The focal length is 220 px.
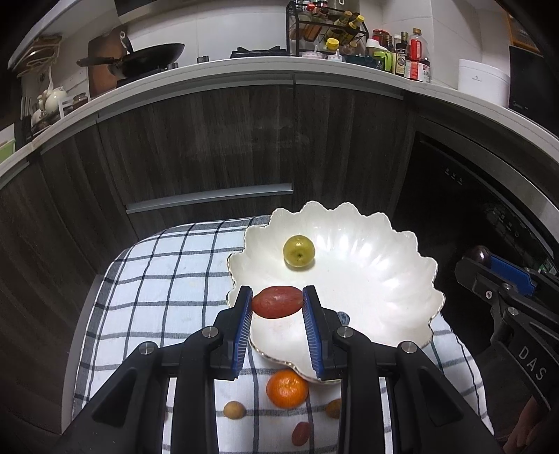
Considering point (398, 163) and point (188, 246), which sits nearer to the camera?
point (188, 246)

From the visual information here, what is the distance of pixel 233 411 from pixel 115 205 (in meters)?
0.74

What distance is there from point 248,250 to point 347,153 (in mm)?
490

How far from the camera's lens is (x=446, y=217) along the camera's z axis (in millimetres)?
474

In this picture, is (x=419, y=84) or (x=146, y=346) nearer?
(x=146, y=346)

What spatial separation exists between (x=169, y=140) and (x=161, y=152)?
4.3cm

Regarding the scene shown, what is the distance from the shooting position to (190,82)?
41.0cm

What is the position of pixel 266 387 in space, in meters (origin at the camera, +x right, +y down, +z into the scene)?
(-0.011, 0.158, 0.187)

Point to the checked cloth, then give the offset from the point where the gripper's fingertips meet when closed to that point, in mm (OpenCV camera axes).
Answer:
(157,279), offset (-202, 34, 188)

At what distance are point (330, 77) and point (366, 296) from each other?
54.3cm

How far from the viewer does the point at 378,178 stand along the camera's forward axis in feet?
2.24

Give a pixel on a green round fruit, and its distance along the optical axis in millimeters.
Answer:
(299, 256), 311 millimeters

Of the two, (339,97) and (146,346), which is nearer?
(146,346)

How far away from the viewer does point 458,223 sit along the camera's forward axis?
430mm

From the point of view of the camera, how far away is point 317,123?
21.13 inches

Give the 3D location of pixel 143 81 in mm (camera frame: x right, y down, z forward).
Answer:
(-339, -400, 356)

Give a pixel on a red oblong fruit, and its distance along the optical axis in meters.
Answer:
[277,302], 0.112 meters

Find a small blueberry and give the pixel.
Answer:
(343, 317)

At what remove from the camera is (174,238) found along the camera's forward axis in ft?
1.29

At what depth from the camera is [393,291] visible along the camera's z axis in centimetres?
28.2

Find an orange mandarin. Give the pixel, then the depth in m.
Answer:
[287, 388], 0.177 m

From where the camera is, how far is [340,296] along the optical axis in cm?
29.2

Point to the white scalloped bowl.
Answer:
(412,265)
